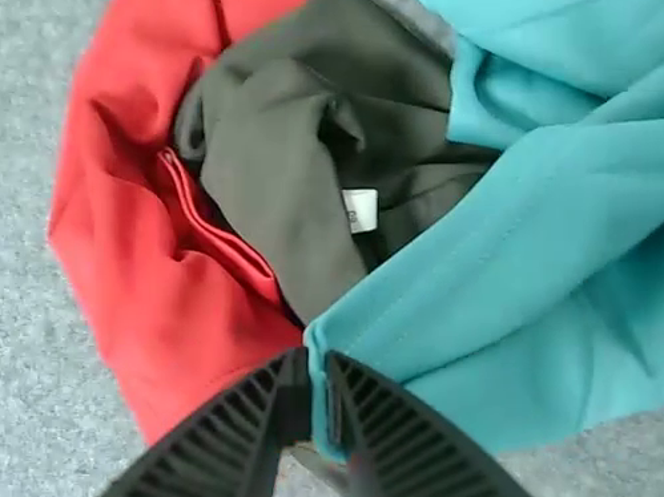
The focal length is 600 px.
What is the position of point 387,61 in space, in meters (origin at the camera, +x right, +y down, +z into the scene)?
(0.023, -0.078, 0.251)

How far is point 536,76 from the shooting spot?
22.3cm

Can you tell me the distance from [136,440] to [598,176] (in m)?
0.264

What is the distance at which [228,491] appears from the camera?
89mm

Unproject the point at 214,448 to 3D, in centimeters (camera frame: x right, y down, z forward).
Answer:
(-1.9, 3.2, 9.7)

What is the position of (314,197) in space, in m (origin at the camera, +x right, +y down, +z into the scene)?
(-0.006, -0.017, 0.195)

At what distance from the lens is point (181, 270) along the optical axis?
0.723 feet

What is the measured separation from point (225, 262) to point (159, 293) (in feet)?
0.093

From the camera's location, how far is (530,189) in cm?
15.1

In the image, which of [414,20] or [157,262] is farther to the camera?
[414,20]

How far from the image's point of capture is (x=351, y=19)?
25.7cm

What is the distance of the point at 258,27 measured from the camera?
279 millimetres

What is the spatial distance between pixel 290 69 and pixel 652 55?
0.410ft

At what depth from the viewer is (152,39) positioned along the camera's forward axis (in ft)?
0.938

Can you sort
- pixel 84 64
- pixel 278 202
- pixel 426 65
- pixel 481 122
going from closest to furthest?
pixel 278 202 < pixel 481 122 < pixel 426 65 < pixel 84 64

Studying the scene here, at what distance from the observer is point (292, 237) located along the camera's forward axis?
205 mm

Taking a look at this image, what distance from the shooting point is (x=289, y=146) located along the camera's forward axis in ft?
0.636

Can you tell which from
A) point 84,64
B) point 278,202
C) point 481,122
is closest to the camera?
point 278,202

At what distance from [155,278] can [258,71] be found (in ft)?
0.291

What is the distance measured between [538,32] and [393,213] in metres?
0.081

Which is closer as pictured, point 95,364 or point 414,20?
point 414,20

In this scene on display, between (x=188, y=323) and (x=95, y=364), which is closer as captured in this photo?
(x=188, y=323)

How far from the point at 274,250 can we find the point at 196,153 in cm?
8.0
